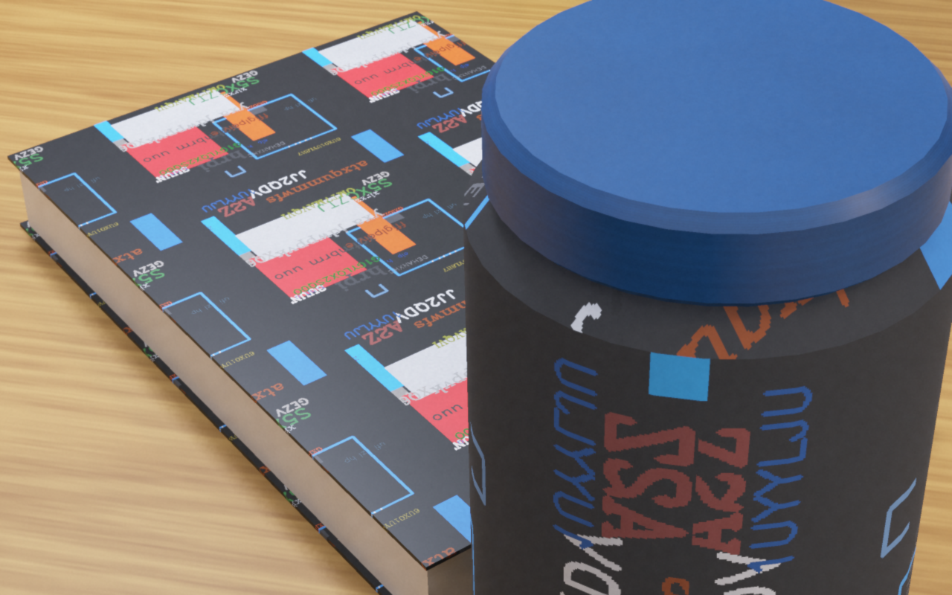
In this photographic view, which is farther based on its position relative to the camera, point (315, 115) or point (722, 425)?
point (315, 115)

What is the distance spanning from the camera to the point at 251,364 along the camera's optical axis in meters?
0.396

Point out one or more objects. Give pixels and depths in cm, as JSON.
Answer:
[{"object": "jar", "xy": [706, 302], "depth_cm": 25.6}]

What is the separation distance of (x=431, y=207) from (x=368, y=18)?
5.14 inches

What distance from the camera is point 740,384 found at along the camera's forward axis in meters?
0.261

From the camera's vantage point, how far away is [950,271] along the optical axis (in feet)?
0.895

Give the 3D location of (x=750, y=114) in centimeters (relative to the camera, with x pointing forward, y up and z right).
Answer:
(26.9, 2.5, 3.8)

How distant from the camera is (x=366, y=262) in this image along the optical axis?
0.424 metres

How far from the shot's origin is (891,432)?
277 mm

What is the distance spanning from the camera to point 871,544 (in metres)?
0.289

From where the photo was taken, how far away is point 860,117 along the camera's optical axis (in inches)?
10.56

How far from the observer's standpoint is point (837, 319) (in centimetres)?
26.1

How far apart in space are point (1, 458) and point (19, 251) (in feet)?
0.249

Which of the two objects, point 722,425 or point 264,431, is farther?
point 264,431

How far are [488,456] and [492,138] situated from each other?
53mm

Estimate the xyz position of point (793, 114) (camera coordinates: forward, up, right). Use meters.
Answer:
(0.269, 0.025, 0.044)

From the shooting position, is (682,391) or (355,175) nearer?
(682,391)

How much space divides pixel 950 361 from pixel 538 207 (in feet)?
0.626
